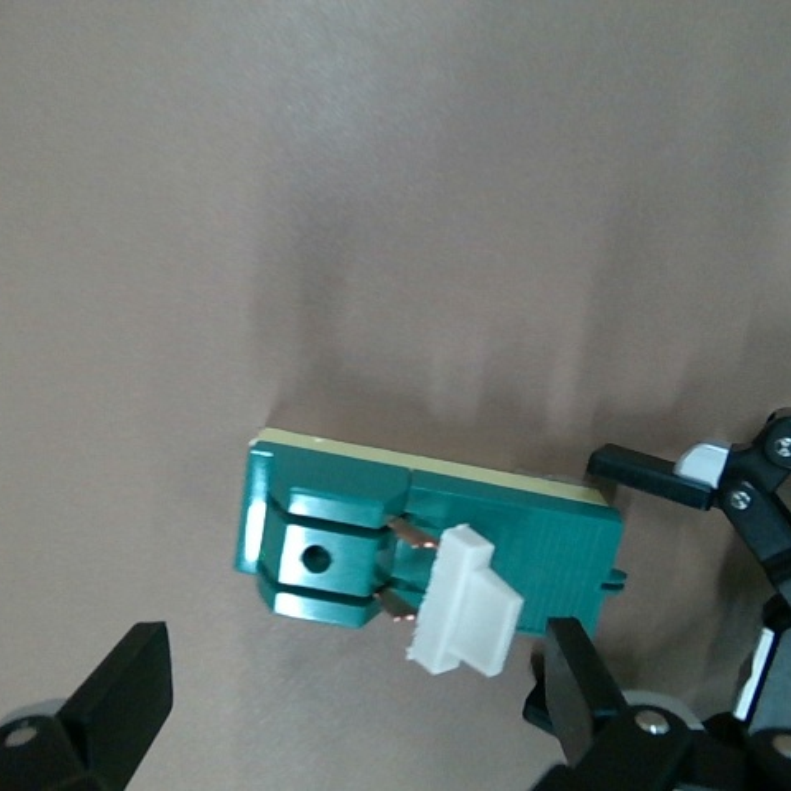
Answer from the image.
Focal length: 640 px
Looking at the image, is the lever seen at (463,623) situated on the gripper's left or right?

right

